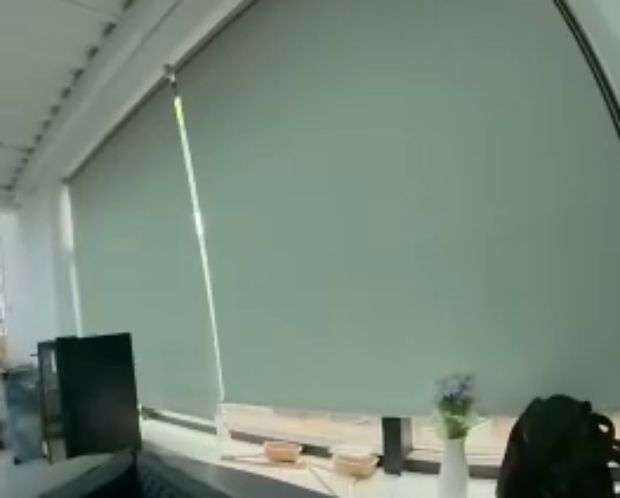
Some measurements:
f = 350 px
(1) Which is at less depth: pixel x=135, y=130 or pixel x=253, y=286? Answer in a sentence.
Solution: Of pixel x=253, y=286 and pixel x=135, y=130, the one nearer the lens is pixel x=253, y=286.
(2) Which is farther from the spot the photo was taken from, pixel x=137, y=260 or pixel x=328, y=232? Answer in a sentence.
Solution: Of pixel x=137, y=260 and pixel x=328, y=232, the one farther from the camera is pixel x=137, y=260.
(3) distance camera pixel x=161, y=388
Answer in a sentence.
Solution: Measured from the camera, pixel x=161, y=388 is 1.92 meters away.
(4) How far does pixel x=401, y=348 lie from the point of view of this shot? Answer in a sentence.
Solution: From where the picture was taken, pixel x=401, y=348 is about 1.27 meters away.
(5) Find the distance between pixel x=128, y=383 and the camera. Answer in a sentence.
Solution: From the lens, pixel x=128, y=383 is about 1.43 meters away.
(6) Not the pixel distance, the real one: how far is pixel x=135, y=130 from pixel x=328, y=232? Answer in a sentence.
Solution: Taking depth into account, pixel x=135, y=130 and pixel x=328, y=232 are 1.55 meters apart.
